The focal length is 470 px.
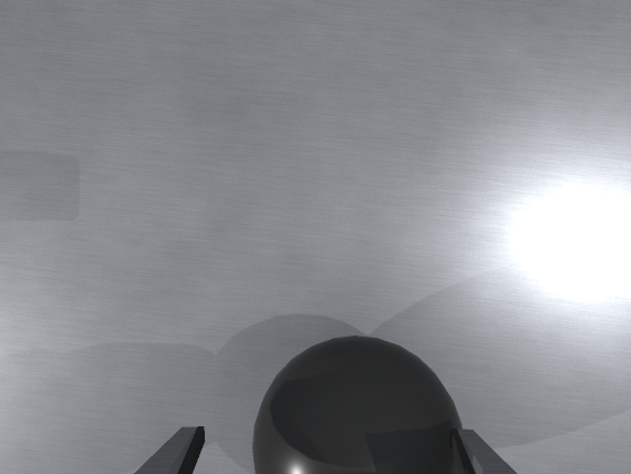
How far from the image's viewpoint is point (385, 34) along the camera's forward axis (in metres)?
0.179

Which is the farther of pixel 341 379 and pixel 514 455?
pixel 514 455

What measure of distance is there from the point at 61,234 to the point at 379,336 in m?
0.132

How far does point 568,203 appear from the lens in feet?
0.586

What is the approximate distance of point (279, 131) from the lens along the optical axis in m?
0.182

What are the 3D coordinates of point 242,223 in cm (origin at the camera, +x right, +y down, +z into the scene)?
(-2.8, -0.5, 18.4)

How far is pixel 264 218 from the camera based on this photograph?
0.602ft

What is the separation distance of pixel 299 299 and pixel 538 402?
0.333ft

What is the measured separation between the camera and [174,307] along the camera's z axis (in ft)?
0.611

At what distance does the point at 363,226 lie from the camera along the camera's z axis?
0.182m

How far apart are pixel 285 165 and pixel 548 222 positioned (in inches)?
4.11

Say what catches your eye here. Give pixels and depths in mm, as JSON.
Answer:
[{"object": "ball", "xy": [355, 423], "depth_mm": 123}]

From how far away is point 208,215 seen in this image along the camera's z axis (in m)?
0.184

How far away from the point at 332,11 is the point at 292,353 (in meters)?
0.134

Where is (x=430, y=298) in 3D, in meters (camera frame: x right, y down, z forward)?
(0.045, 0.024, 0.182)

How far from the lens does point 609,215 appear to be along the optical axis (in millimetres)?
178
